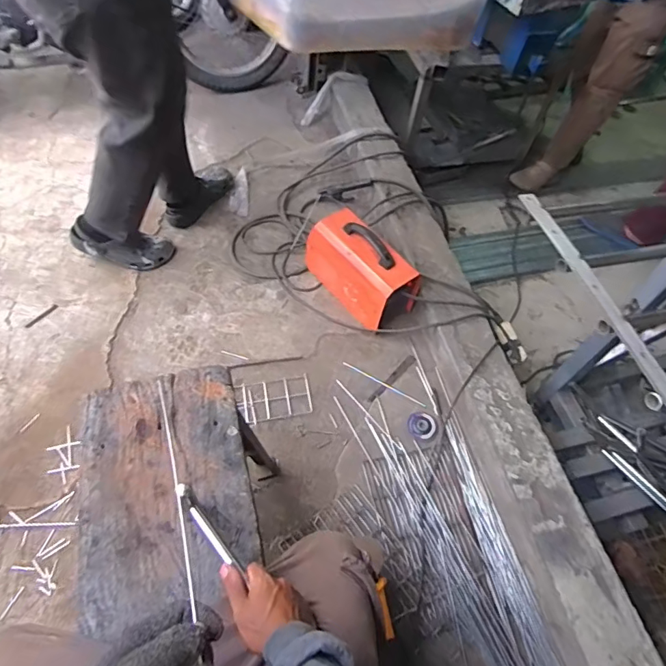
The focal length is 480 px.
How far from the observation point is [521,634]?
981 mm

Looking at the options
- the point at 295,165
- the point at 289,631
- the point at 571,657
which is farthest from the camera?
the point at 295,165

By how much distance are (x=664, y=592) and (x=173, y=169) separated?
1657 mm

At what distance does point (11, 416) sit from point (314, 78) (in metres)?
1.67

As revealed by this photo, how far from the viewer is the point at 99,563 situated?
664 mm

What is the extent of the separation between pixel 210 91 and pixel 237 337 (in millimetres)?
1235

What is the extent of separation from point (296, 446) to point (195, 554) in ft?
1.75

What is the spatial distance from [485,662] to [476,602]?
107 mm

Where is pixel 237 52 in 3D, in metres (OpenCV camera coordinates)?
(-0.405, -1.191, 2.017)

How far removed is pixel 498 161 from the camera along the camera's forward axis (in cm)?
227.2

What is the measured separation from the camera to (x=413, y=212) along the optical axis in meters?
1.56

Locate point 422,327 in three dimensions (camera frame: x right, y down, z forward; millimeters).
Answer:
(261, -17, 1381)

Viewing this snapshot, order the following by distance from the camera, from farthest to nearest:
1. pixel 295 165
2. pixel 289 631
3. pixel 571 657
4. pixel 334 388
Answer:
pixel 295 165
pixel 334 388
pixel 571 657
pixel 289 631

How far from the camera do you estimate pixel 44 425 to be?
116.6 centimetres

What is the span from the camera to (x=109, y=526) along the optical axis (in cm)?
69.0

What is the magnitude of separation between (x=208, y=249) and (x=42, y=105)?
3.934ft

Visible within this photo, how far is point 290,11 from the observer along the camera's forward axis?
2.590 ft

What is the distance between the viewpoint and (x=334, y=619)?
0.61 m

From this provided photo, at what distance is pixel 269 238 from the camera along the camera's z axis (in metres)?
1.60

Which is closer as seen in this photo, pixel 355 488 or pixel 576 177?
pixel 355 488

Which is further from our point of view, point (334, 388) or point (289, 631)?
point (334, 388)

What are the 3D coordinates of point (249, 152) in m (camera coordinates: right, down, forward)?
(-0.324, -0.701, 1.842)

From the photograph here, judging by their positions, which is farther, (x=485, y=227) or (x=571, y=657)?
(x=485, y=227)
